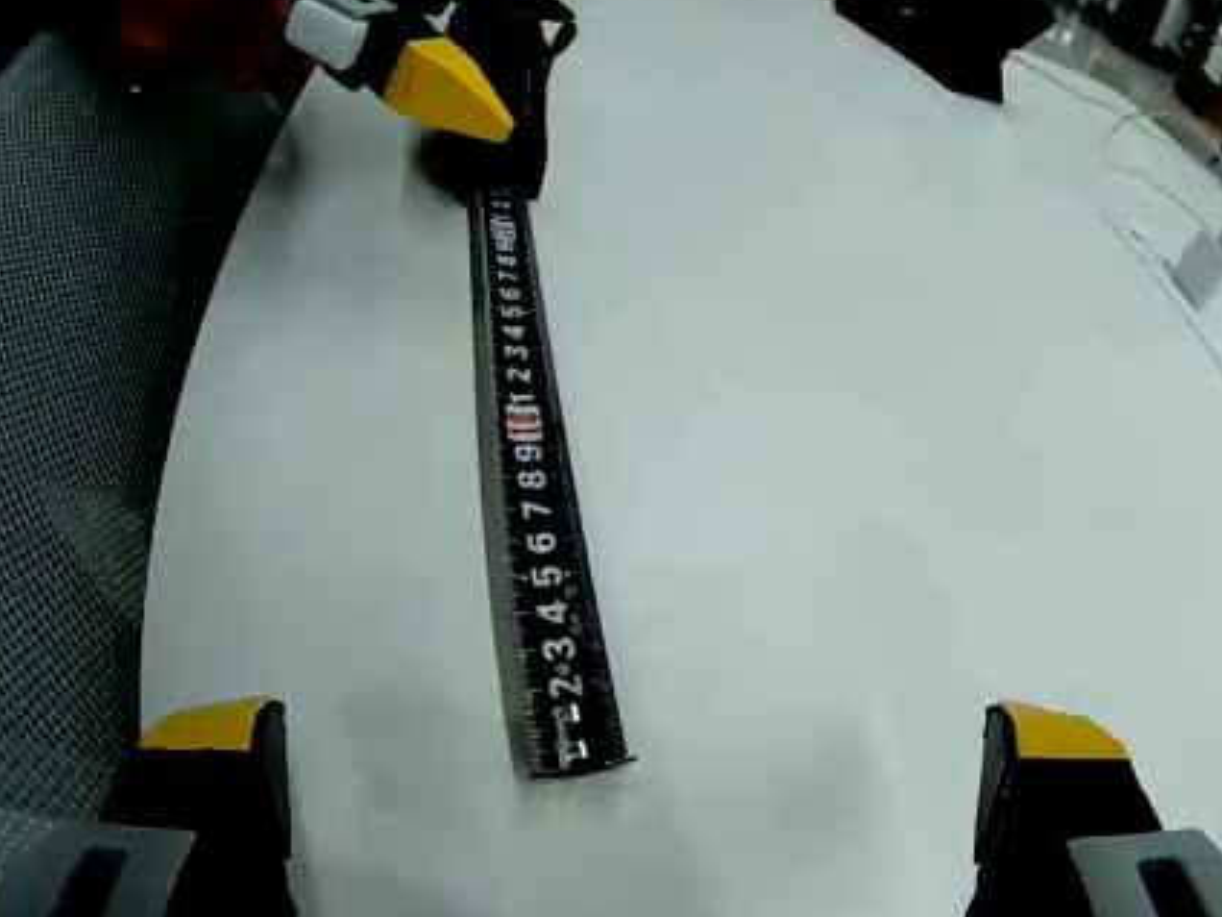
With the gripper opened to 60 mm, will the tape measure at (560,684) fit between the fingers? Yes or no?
yes
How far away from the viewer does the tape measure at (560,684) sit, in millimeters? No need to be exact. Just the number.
136
